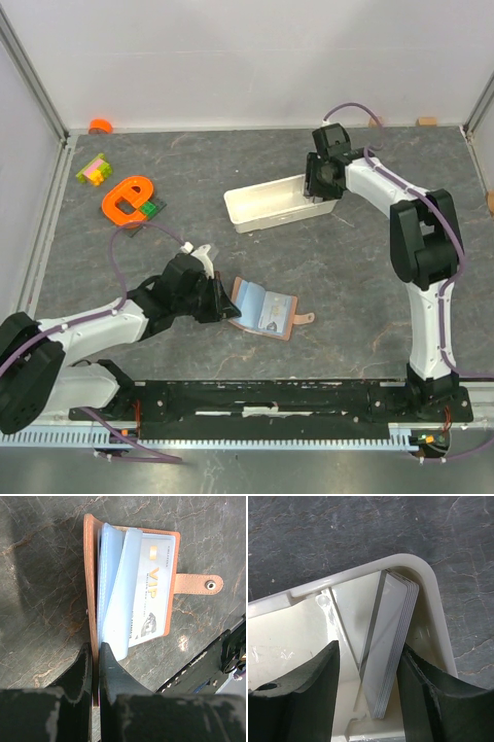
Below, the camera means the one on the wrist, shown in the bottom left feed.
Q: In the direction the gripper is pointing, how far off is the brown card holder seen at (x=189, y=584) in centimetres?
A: 9.3 cm.
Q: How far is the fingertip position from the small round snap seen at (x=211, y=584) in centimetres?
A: 14.6 cm.
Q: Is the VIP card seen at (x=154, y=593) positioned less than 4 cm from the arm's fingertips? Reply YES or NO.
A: NO.
